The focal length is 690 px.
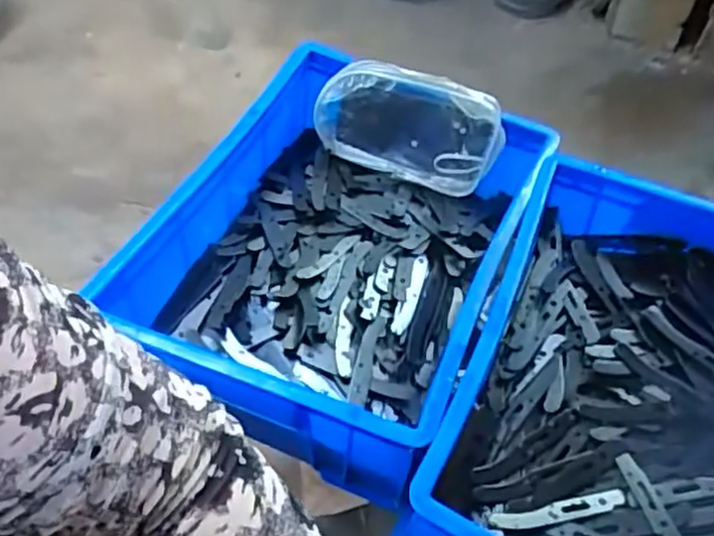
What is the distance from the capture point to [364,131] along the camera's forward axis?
29.68 inches

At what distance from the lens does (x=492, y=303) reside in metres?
0.579

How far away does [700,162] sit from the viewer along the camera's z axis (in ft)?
5.769

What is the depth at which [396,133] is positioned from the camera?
75.0 cm

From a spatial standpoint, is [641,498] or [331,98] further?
[331,98]

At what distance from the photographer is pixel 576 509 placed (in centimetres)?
56.7

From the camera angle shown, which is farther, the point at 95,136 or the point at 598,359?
the point at 95,136

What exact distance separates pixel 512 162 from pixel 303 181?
0.232 meters

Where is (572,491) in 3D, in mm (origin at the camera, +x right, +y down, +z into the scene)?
(176, 183, 577)

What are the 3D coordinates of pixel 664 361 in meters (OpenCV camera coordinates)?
(0.280, 0.085, 0.639)

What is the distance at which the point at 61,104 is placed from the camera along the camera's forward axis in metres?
1.883

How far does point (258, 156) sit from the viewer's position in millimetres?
738

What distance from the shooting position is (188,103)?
183.8 cm

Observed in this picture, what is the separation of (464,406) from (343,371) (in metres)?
0.131

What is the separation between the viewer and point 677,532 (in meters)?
0.557

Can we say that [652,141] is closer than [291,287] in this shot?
No

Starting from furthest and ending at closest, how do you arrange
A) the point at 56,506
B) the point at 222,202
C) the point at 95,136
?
the point at 95,136 > the point at 222,202 > the point at 56,506

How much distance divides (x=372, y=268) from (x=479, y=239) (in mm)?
119

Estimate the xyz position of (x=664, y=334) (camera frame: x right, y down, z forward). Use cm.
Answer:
(28.4, 6.0, 64.9)

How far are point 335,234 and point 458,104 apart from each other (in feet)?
0.608

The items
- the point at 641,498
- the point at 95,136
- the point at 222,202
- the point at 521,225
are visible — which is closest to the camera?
the point at 641,498

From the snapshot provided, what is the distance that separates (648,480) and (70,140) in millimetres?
1570

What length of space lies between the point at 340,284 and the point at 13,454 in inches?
18.46
